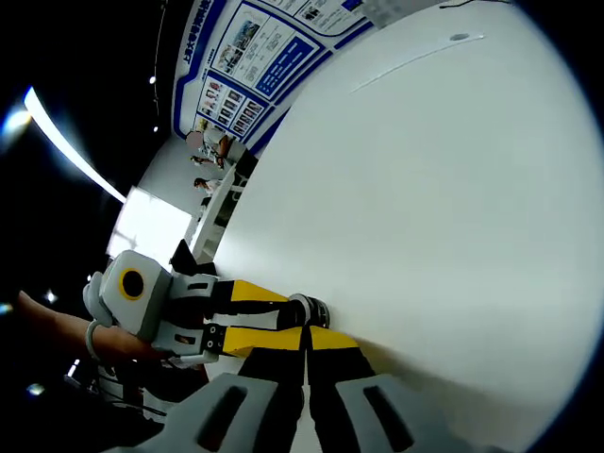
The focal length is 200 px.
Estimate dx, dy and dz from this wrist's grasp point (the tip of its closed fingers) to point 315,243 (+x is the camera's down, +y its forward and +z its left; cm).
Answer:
(-5.3, 6.9, -0.6)

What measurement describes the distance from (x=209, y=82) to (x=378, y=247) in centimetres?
317.8

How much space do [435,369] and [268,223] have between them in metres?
0.296

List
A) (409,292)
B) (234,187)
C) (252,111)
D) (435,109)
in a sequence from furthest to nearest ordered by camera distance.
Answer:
(252,111) → (234,187) → (435,109) → (409,292)

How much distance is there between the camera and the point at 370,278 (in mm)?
127

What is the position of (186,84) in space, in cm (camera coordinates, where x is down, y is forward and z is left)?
(-231.2, 201.6, 184.9)

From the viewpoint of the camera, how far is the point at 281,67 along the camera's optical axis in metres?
1.679

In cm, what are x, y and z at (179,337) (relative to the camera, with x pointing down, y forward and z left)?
(9.0, 13.0, 10.9)

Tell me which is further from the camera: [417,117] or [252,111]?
[252,111]

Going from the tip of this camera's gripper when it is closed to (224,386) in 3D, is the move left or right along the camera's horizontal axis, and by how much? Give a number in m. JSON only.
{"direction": "left", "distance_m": 0.030}

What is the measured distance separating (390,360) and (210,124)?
3918 millimetres

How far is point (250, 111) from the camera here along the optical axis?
2.506 meters

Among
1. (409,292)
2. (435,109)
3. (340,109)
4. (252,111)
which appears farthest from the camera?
(252,111)

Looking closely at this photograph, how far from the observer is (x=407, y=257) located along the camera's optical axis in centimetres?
11.1

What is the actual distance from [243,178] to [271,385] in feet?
7.183

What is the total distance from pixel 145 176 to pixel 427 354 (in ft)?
16.044

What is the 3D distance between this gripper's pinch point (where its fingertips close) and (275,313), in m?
0.081

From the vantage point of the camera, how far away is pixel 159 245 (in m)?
3.369

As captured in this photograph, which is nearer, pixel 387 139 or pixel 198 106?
pixel 387 139

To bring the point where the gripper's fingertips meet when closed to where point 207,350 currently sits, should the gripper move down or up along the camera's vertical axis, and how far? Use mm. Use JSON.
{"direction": "down", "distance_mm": 29}

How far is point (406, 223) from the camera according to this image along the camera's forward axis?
0.122m

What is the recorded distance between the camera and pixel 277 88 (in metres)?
2.000

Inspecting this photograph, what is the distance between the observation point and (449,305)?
0.077m

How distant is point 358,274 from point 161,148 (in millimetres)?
4953

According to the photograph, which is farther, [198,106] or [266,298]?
[198,106]

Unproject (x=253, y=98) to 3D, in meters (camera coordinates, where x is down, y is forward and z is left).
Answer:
(-1.866, 2.234, 0.723)

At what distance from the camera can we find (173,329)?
0.132 m
